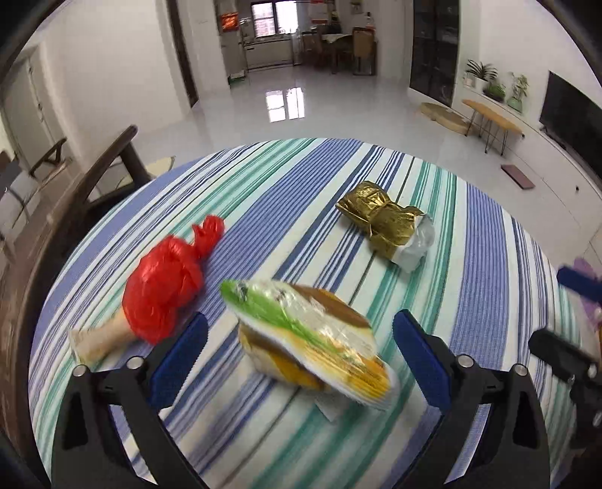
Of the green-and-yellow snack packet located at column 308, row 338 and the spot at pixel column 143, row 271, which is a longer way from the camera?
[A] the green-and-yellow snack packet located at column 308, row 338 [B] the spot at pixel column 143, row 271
[B] the spot at pixel column 143, row 271
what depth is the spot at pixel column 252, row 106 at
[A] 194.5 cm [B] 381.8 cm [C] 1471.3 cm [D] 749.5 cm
[A] 194.5 cm
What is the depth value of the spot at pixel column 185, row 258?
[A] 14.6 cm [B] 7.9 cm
[A] 14.6 cm
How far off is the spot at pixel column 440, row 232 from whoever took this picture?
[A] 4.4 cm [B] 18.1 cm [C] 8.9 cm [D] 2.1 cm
[B] 18.1 cm
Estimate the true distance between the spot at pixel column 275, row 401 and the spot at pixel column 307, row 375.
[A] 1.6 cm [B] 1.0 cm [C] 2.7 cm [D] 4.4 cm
[D] 4.4 cm
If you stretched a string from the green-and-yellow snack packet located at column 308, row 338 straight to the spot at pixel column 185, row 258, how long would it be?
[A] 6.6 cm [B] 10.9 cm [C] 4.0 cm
[B] 10.9 cm
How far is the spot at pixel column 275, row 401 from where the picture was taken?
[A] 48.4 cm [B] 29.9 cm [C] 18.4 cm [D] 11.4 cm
[D] 11.4 cm
